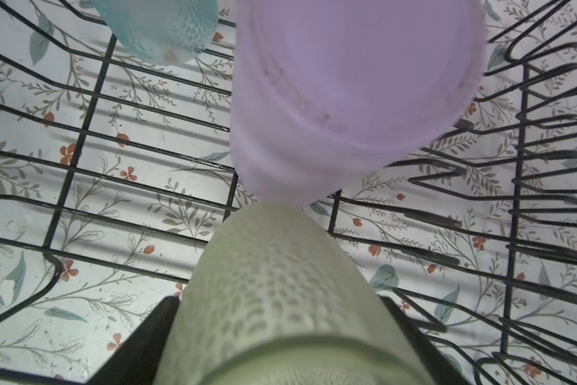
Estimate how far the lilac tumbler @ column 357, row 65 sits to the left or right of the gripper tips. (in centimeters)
1.8 to the right

